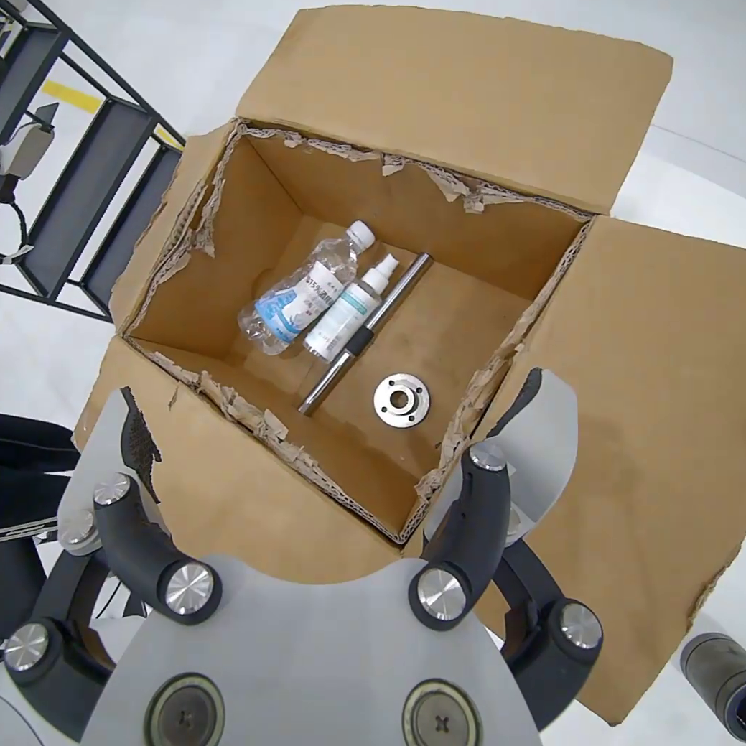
Q1. Could you tell me the width of the round metal flange near (401, 397) in millimeters?
A1. About 58 millimetres

Q2. how far away is the box from the camera in this shot
Use millimeters.
A2. About 224 millimetres

